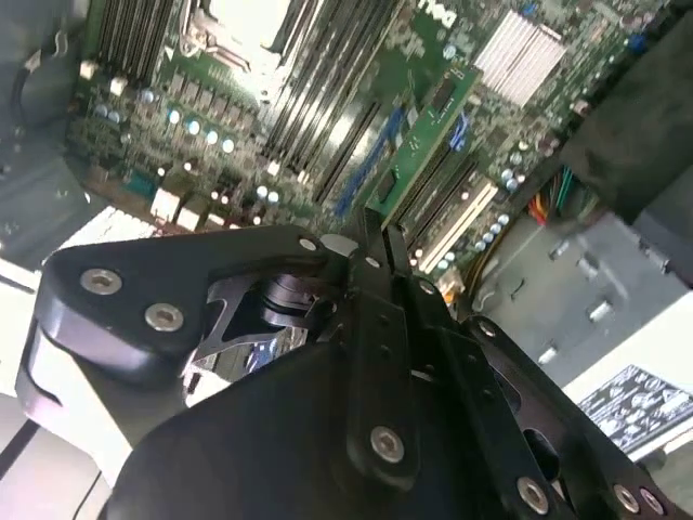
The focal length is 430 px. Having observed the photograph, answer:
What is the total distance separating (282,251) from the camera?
108 millimetres

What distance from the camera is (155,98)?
0.297 m

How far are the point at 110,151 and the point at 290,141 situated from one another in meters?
0.139

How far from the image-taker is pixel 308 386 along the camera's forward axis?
0.257ft

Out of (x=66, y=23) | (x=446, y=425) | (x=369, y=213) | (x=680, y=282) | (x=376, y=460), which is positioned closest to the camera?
(x=376, y=460)

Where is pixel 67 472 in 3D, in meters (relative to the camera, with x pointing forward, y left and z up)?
(1.478, 0.967, -0.754)

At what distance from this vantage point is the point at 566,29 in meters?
0.260

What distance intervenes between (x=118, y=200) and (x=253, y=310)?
0.250 m

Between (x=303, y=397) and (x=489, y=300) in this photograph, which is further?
(x=489, y=300)

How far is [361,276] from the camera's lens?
0.375 feet

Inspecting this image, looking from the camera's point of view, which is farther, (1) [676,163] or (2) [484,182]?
(2) [484,182]

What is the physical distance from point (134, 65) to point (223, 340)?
0.849ft

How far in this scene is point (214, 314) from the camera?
0.323ft

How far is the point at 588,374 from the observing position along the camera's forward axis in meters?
0.216

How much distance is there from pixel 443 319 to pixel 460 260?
243 millimetres

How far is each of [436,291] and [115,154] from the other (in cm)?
29.2

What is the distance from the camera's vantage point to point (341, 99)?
0.951 ft

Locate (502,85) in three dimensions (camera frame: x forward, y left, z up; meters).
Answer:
(0.271, -0.100, 0.109)

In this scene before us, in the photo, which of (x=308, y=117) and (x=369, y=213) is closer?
(x=369, y=213)

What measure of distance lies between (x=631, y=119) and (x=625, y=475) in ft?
0.680

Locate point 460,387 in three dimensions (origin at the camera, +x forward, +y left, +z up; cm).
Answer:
(8.6, -2.3, -2.6)

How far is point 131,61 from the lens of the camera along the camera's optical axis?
283mm

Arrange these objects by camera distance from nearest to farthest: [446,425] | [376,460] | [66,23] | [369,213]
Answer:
[376,460] < [446,425] < [369,213] < [66,23]
